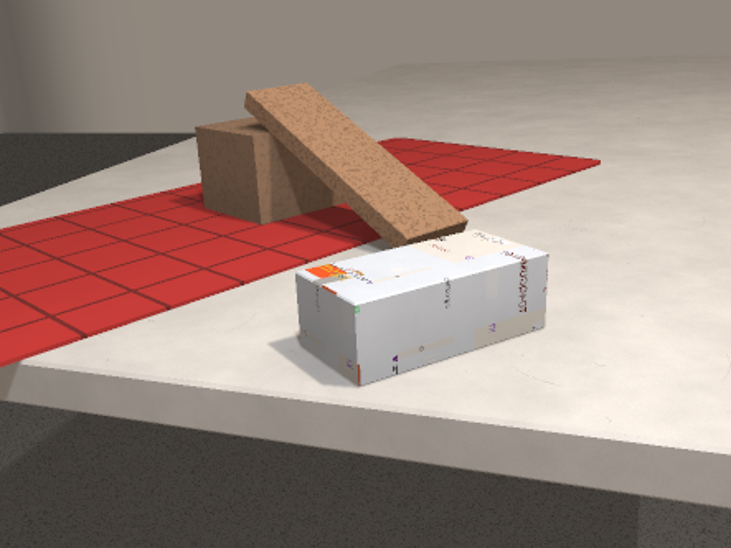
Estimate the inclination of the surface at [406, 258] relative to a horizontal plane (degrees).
0
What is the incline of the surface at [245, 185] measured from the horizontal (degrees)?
90
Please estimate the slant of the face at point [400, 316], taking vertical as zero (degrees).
0
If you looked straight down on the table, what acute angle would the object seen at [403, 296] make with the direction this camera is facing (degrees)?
59
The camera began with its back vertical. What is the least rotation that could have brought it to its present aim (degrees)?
19
